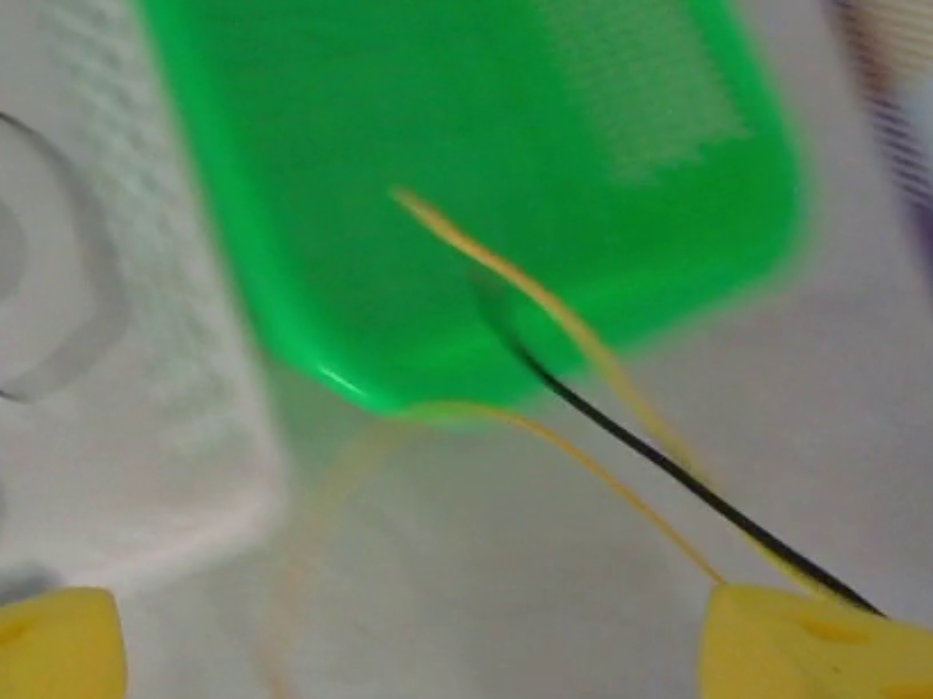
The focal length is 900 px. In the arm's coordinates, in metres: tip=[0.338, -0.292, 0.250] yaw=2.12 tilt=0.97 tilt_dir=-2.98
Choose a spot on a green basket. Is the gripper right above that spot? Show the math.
Green basket: pixel (348, 19)
Spot straight below the gripper: (48, 671)
Offset right in the picture ≈ 0.088 m
Offset up in the picture ≈ 0.279 m
Picture right, in the arm's axes = (cos(yaw), sin(yaw)) = (cos(2.12), sin(2.12)) = (-0.522, 0.853)
Picture up, in the arm's axes = (-sin(yaw), cos(yaw)) = (-0.853, -0.522)
Move = offset right * picture right + offset up * picture up = 0.088 * (-0.522, 0.853) + 0.279 * (-0.853, -0.522) = (-0.284, -0.071) m
Goal = tip + move = (0.338, -0.292) + (-0.284, -0.071) = (0.054, -0.363) m
Distance to move = sqrt((-0.284)^2 + (-0.071)^2) = 0.293 m
Lined up (within 0.02 m)? 0.293 >= 0.02, so no
